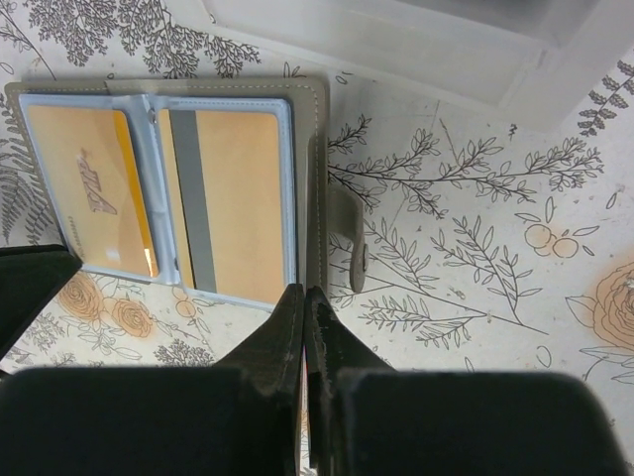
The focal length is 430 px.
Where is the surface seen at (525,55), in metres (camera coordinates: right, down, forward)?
(0.048, -0.042, 0.100)

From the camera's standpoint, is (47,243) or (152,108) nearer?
(152,108)

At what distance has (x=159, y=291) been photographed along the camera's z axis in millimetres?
235

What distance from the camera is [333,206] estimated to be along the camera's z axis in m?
0.180

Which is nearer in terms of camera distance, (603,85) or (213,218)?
(603,85)

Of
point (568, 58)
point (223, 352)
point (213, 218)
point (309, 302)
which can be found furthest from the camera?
point (223, 352)

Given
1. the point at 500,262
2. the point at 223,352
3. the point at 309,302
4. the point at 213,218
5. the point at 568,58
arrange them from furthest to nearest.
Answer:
the point at 223,352 → the point at 213,218 → the point at 500,262 → the point at 309,302 → the point at 568,58

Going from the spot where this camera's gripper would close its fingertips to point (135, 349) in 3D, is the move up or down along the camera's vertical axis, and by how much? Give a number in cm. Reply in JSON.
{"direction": "down", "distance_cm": 4.9}

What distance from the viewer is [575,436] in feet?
0.100

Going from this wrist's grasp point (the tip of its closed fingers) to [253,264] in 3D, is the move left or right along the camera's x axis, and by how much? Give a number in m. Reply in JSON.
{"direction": "left", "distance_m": 0.025}

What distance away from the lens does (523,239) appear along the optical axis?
0.532 feet

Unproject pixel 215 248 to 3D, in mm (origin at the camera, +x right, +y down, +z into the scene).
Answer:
(-47, 5, 196)

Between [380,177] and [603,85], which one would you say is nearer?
[603,85]

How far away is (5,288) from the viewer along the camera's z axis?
0.206m

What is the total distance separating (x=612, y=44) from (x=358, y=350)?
8.0 cm

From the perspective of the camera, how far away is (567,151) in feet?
0.480

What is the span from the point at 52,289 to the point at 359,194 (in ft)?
0.558

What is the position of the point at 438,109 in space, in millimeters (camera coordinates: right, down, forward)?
(43, -46, 154)

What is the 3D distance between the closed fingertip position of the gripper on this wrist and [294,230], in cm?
3.9

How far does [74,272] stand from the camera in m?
0.231

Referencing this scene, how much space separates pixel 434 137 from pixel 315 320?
0.288 feet

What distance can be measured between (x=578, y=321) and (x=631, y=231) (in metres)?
0.040

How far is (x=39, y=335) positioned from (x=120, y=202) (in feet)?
0.511

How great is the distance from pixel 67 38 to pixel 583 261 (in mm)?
234

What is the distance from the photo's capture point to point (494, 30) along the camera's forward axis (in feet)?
0.330

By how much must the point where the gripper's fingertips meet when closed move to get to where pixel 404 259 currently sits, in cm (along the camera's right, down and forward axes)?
(4.1, -1.1, 3.2)

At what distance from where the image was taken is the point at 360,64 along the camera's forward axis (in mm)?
123
